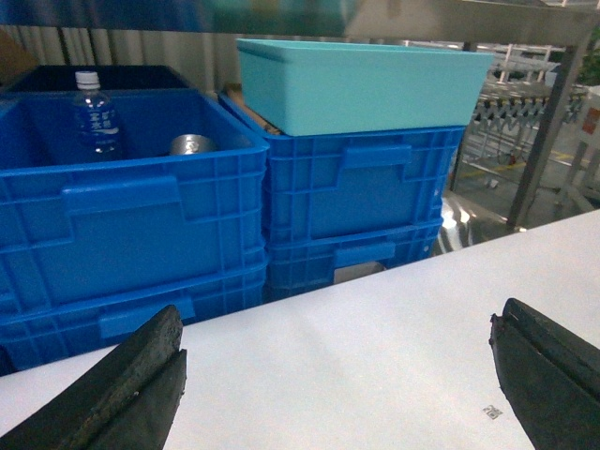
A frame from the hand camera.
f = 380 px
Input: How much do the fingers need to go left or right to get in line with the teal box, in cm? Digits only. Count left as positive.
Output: +0.3
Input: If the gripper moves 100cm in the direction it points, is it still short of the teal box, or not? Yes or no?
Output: no
